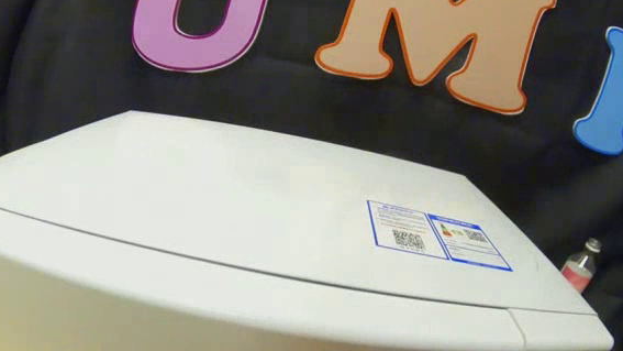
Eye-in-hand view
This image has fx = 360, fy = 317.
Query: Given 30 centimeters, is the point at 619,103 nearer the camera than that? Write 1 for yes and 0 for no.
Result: 0
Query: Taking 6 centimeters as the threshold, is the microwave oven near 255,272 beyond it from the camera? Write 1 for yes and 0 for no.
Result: 1
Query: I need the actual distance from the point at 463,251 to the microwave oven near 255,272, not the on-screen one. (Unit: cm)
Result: 11.7 centimeters.
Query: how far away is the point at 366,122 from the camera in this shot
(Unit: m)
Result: 0.537 meters.
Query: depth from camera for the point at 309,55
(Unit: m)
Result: 0.519 meters.
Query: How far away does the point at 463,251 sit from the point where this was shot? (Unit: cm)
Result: 17.7 centimeters.
